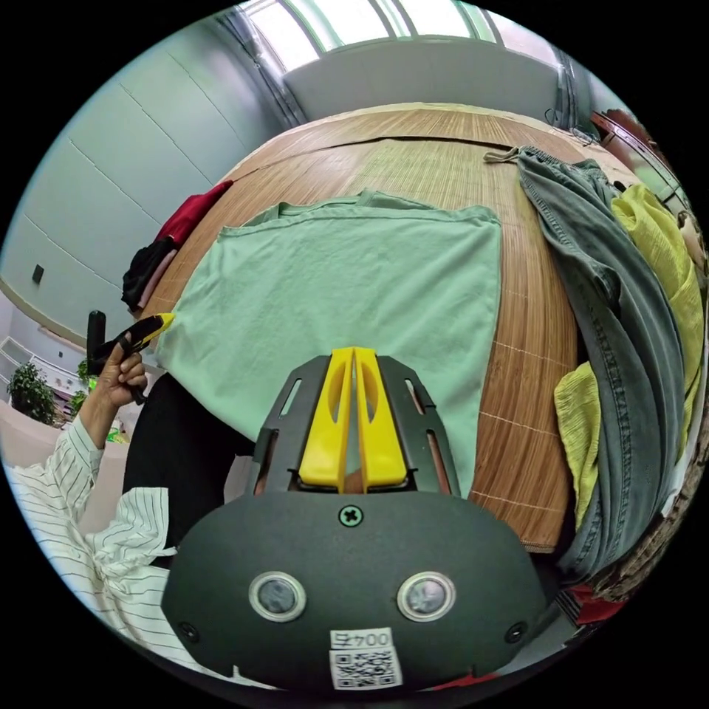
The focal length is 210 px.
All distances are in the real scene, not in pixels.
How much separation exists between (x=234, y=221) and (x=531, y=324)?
0.735 meters

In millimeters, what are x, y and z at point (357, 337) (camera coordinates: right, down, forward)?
(-2, -27, 225)

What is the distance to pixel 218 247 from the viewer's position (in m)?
0.407

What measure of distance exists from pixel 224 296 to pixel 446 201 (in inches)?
17.02

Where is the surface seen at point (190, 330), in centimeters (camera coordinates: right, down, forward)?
(-33.9, -6.3, 33.2)

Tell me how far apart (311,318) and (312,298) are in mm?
31

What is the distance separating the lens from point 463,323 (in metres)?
0.196

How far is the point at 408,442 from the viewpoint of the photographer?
7.0 centimetres

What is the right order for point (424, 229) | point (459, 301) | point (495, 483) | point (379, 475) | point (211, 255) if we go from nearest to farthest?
point (379, 475)
point (495, 483)
point (459, 301)
point (424, 229)
point (211, 255)

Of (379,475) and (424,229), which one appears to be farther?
(424,229)

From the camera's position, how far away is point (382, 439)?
0.234 ft

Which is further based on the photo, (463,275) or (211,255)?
(211,255)

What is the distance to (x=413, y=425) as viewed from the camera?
76mm

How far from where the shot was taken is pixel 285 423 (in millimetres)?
76

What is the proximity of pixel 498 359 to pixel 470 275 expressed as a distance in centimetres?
10.0

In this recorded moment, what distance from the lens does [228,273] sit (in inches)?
13.82

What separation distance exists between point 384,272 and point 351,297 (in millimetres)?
53

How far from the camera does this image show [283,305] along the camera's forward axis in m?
0.273

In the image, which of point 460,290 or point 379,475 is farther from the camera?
point 460,290

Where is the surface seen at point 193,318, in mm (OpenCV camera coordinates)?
(-338, -89, 339)

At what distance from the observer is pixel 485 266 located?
0.670 feet

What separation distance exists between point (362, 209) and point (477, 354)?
0.299 metres

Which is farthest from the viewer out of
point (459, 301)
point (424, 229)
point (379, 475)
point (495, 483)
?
point (424, 229)
